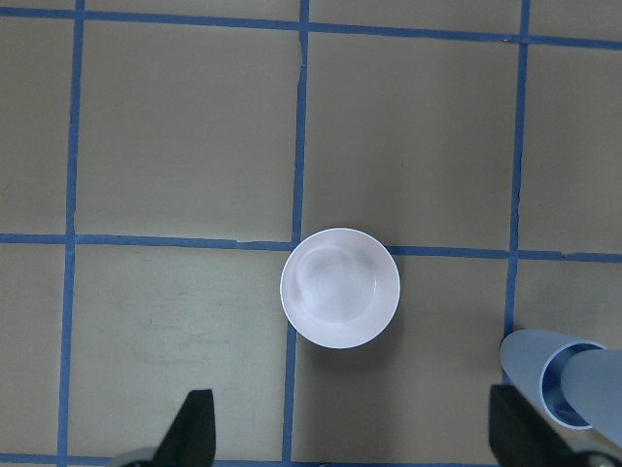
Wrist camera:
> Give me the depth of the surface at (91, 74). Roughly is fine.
0.48 m
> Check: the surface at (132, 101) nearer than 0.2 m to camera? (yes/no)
No
